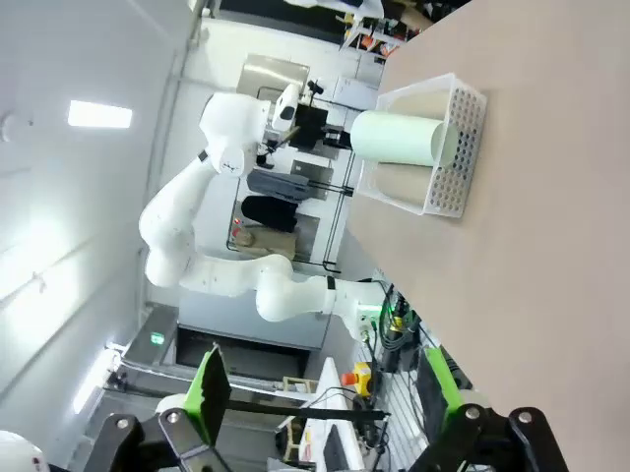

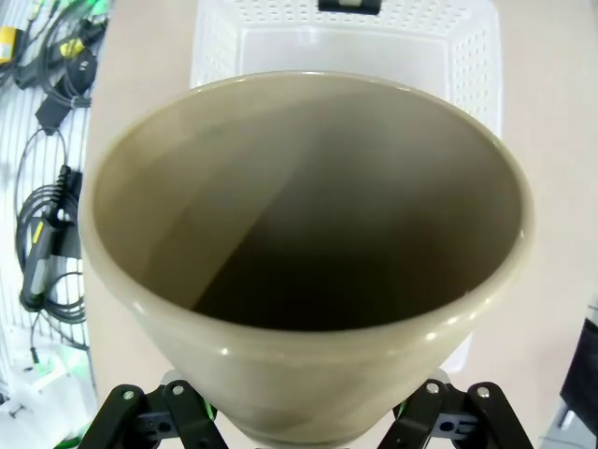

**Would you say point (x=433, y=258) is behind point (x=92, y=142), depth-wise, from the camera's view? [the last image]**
no

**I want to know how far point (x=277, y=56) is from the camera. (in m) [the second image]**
Looks like 0.28 meters.

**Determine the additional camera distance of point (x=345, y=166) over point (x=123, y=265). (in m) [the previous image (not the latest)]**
Roughly 0.70 meters farther from the camera.

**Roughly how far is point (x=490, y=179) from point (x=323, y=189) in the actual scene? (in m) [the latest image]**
I'd say 0.06 meters.

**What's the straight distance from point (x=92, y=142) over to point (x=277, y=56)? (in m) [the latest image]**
My estimate is 0.21 meters.

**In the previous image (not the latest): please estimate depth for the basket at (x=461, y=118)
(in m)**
0.46 meters, roughly.

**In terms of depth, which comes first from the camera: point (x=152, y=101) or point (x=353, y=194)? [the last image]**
Point (x=353, y=194) is nearer.

